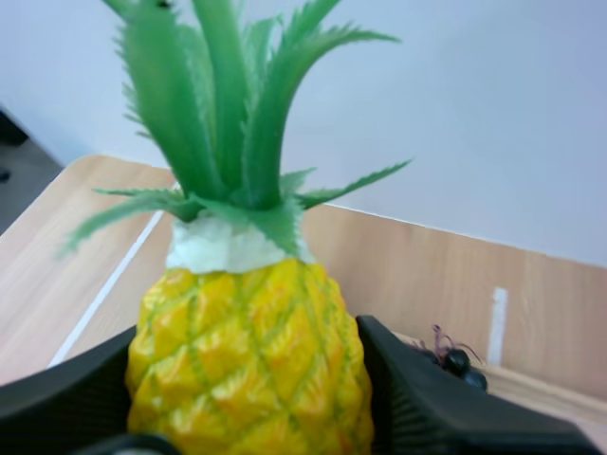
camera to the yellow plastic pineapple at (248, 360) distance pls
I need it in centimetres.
about 7.4 centimetres
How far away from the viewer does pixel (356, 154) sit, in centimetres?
about 39.0 centimetres
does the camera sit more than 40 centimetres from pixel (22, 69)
yes
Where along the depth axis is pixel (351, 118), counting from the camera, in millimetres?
about 352 millimetres
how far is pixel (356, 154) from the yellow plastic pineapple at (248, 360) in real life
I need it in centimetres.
about 34.0 centimetres
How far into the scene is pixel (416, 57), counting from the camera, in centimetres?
about 27.7 centimetres
